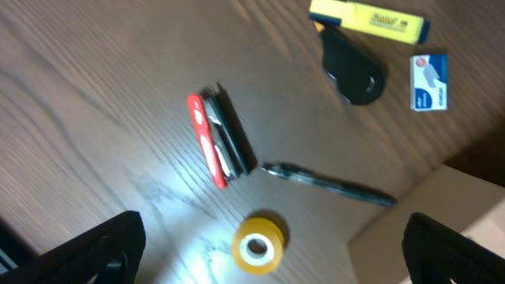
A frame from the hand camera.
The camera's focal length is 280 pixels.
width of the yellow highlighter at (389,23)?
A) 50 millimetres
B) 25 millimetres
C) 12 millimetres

B) 25 millimetres

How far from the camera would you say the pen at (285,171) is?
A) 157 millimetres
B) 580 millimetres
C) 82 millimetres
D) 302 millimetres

D) 302 millimetres

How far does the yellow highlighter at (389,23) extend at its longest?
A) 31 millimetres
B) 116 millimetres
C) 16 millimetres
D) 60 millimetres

B) 116 millimetres

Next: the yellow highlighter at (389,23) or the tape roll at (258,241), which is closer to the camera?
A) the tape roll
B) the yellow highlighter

B) the yellow highlighter

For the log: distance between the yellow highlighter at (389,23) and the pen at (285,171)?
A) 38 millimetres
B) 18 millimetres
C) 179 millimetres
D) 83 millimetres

C) 179 millimetres

